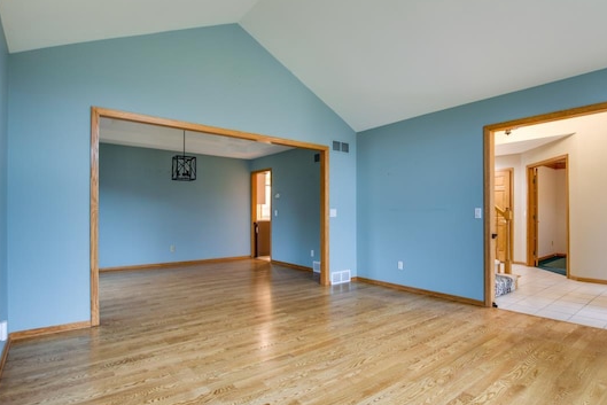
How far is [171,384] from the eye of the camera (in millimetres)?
2152

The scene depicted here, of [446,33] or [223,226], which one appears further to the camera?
[223,226]

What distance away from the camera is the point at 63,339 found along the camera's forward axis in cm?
302

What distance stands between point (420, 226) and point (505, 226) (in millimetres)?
2974

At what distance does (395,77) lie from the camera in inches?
160

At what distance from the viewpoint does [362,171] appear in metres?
5.42

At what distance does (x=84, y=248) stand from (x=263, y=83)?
2.83 metres

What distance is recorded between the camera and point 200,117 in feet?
13.0

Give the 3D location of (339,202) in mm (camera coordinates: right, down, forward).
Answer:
(589, 1, 5286)

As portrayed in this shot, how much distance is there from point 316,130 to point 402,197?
1640mm

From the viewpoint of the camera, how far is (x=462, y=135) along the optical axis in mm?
4093

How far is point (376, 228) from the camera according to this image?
16.9 ft

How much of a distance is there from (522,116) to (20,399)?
4861 mm

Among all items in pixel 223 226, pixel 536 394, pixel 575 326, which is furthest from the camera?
pixel 223 226

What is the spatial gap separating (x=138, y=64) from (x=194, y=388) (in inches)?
126

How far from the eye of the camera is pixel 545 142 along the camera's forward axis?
6092 mm

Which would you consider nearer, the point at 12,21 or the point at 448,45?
the point at 12,21

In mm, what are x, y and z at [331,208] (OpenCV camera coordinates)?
(451, 92, 5188)

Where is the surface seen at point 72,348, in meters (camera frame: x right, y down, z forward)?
(-1.88, 1.20, 2.81)

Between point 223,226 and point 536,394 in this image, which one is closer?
point 536,394

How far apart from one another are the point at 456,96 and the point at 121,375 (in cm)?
435

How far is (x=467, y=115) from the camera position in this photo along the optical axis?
13.3 feet

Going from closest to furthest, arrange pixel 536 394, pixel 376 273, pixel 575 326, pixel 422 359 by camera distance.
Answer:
pixel 536 394, pixel 422 359, pixel 575 326, pixel 376 273
